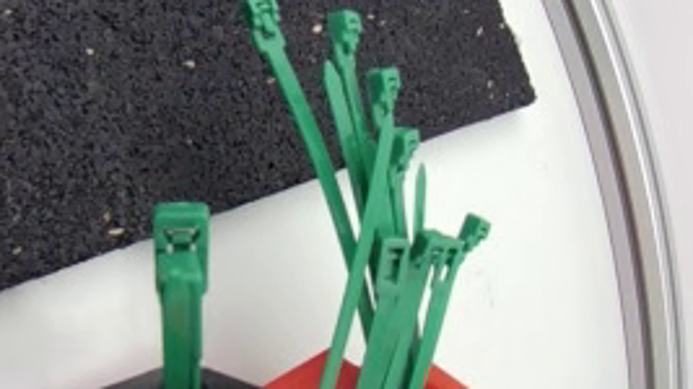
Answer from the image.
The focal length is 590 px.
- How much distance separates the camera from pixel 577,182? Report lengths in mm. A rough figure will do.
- 382 mm.
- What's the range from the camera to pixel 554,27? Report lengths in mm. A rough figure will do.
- 392 mm.
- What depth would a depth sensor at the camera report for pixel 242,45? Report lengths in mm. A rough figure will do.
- 218 mm.
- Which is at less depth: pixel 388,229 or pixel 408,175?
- Pixel 388,229.
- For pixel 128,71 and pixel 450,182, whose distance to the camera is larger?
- Pixel 450,182.
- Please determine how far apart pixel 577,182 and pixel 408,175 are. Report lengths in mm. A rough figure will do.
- 169 mm.
